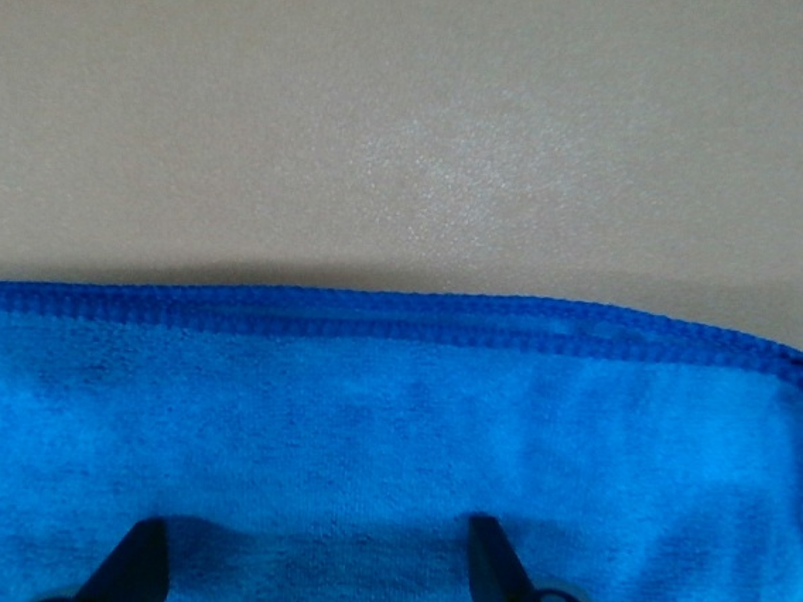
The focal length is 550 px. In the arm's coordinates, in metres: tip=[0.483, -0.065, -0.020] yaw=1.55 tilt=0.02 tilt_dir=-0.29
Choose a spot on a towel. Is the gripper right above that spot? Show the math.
Towel: pixel (351, 417)
Going straight down, the gripper lands at: (318, 531)
Error right in the image ≈ 0.011 m
Error up in the image ≈ 0.040 m
Image right, in the arm's axes = (cos(yaw), sin(yaw)) = (cos(1.55), sin(1.55)) = (0.021, 1.000)
Image up, in the arm's axes = (-sin(yaw), cos(yaw)) = (-1.000, 0.021)
Move = error right × image right + error up × image up = 0.011 × (0.021, 1.000) + 0.040 × (-1.000, 0.021) = (-0.040, 0.012) m
Target = tip + move = (0.483, -0.065) + (-0.040, 0.012) = (0.443, -0.053) m
Length of the move = √((-0.040)² + 0.012²) = 0.042 m
Lined up (within 0.02 m)? 0.042 ≥ 0.02, so no
